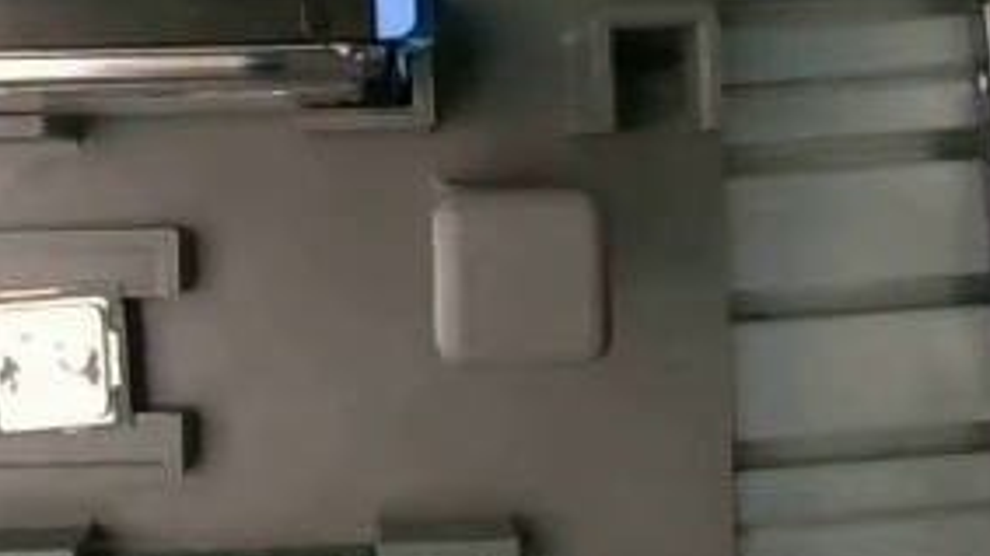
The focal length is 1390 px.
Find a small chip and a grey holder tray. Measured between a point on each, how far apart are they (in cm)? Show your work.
Small chip: at (57, 365), depth ≈ 35.3 cm
Grey holder tray: at (320, 431), depth ≈ 36.6 cm
Difference in the image plane ≈ 6.9 cm
Depth difference = 36.6 − 35.3 = 1.3 cm
Straight-line distance = √(difference in the image plane² + depth difference²) = √(6.9² + 1.3²) = 7.0 cm
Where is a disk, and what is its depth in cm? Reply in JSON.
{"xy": [78, 1], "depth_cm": 22.2}
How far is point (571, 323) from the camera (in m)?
0.229
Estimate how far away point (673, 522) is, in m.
0.366
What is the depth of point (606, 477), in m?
0.366
